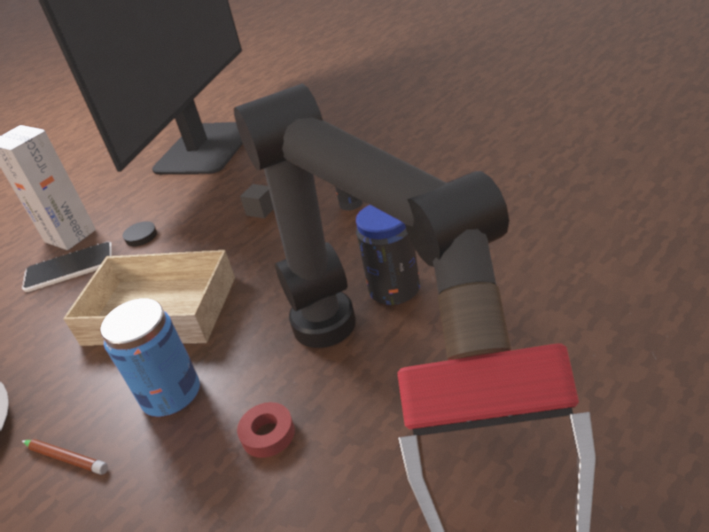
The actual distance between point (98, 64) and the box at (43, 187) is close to 0.234m.
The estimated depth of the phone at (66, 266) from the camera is 1.109m.
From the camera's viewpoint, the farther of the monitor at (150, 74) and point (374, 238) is the monitor at (150, 74).
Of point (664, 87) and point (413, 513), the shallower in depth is point (413, 513).
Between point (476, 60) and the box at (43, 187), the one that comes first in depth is the box at (43, 187).
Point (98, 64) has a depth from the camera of 1.065m.
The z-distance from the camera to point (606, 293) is 0.843m.
